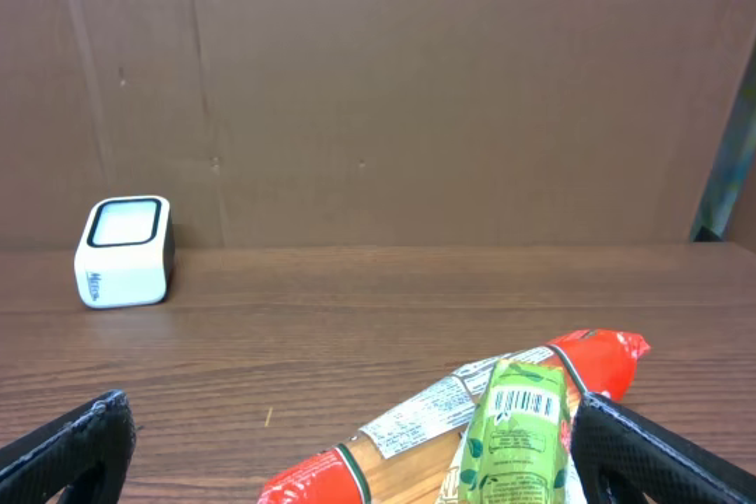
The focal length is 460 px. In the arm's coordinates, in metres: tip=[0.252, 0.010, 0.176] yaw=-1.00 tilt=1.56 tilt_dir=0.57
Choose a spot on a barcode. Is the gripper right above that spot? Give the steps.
Barcode: pixel (514, 399)
Spot straight below the gripper: below the image
Offset right in the image ~ 0.085 m
Offset up in the image ~ 0.112 m
Image right, in the arm's axes = (cos(yaw), sin(yaw)) = (cos(-1.00), sin(-1.00)) = (0.540, -0.841)
Image up, in the arm's axes = (-sin(yaw), cos(yaw)) = (0.841, 0.540)
Move = offset right * image right + offset up * image up = 0.085 * (0.540, -0.841) + 0.112 * (0.841, 0.540) = (0.140, -0.011) m
New position = tip + move = (0.252, 0.010) + (0.140, -0.011) = (0.392, -0.001) m
Length of the move = sqrt(0.140**2 + (-0.011)**2) = 0.140 m
Lined up (within 0.02 m)? 0.140 >= 0.02, so no
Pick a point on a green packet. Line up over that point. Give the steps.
Green packet: pixel (517, 433)
Spot straight below the gripper: below the image
Offset right in the image ~ 0.081 m
Offset up in the image ~ 0.091 m
Image right, in the arm's axes = (cos(yaw), sin(yaw)) = (cos(-1.00), sin(-1.00)) = (0.540, -0.841)
Image up, in the arm's axes = (-sin(yaw), cos(yaw)) = (0.841, 0.540)
Move = offset right * image right + offset up * image up = 0.081 * (0.540, -0.841) + 0.091 * (0.841, 0.540) = (0.120, -0.019) m
New position = tip + move = (0.252, 0.010) + (0.120, -0.019) = (0.372, -0.009) m
Length of the move = sqrt(0.120**2 + (-0.019)**2) = 0.121 m
Lined up to begin with (within 0.02 m)? 0.121 >= 0.02, so no
